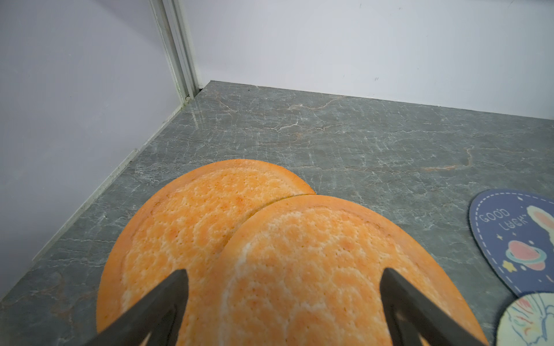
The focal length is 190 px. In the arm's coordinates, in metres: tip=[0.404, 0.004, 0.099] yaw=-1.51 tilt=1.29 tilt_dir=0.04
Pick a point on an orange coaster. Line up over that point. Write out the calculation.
Orange coaster: pixel (293, 284)
Spot straight below the gripper: (274, 321)
Offset right in the image: about 0.015 m
Offset up in the image: about 0.024 m
Image right, in the arm's axes = (cos(yaw), sin(yaw)) = (cos(-1.51), sin(-1.51)) = (0.061, -0.998)
Image up, in the arm's axes = (-sin(yaw), cos(yaw)) = (0.998, 0.061)
Move = offset right * image right + offset up * image up = 0.015 * (0.061, -0.998) + 0.024 * (0.998, 0.061) = (0.025, -0.014) m
Target = tip + move = (0.404, 0.004) + (0.025, -0.014) = (0.429, -0.010) m
Length of the move = sqrt(0.025^2 + (-0.014)^2) = 0.029 m
Lined up before moving (within 0.02 m)? 0.029 >= 0.02, so no
